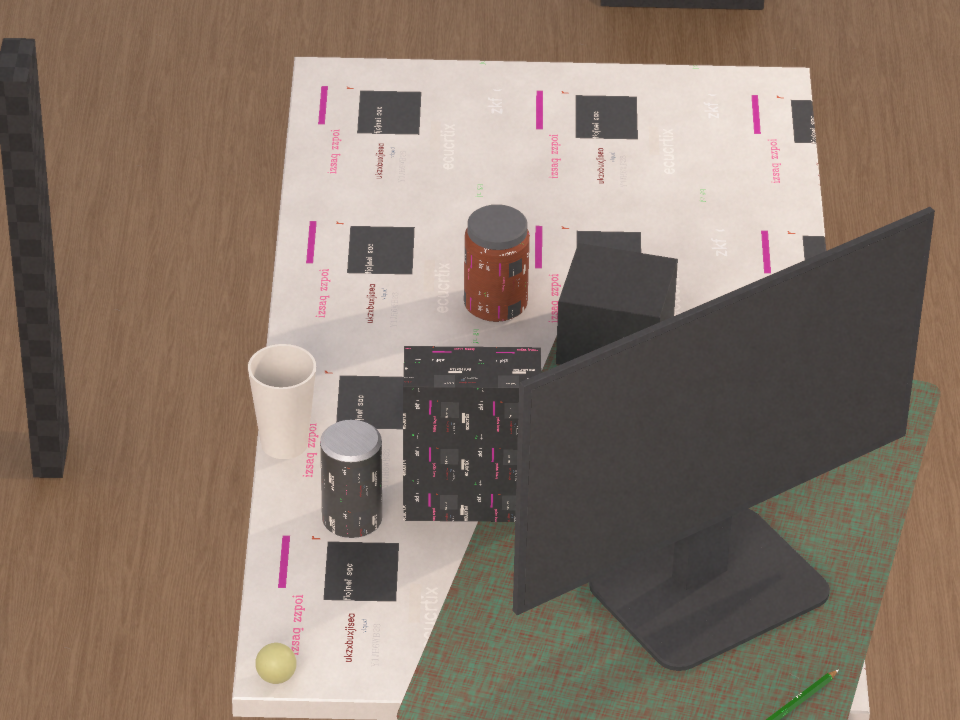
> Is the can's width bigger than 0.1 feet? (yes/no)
Yes
